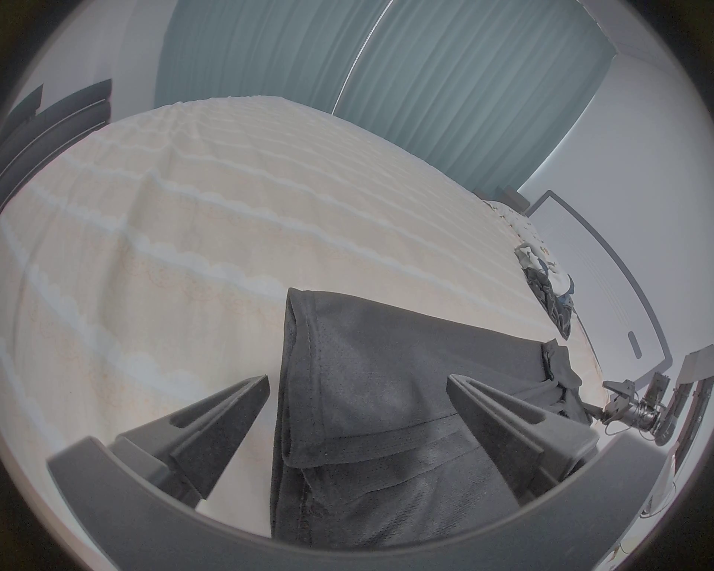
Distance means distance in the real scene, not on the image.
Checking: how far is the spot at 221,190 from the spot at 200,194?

Approx. 2.1 cm

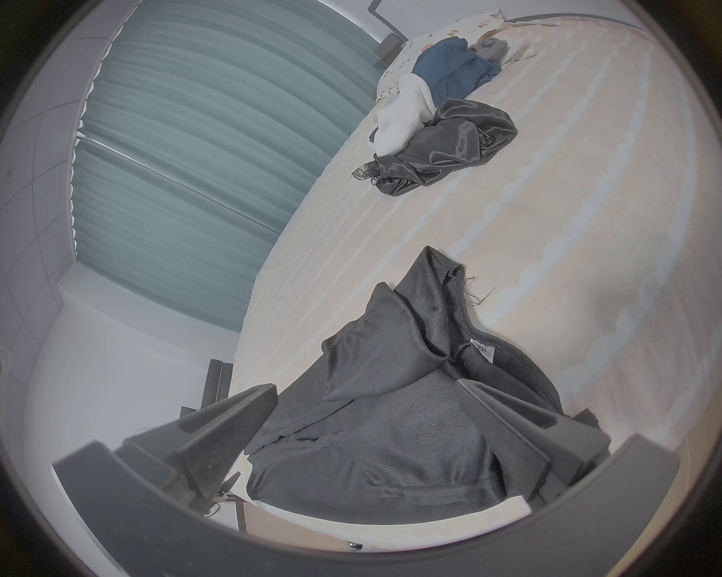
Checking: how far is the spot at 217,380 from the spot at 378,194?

Approx. 259.3 cm

